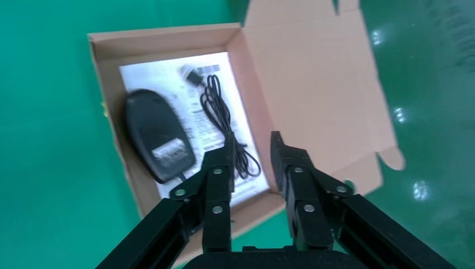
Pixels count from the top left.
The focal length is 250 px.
- distance camera the mouse at x=156, y=135
- approx. 270 mm
- Quick one: is the mouse at x=156, y=135 under 110 mm wide? True or false?
- true
- The mouse at x=156, y=135 length?
- approx. 109 mm
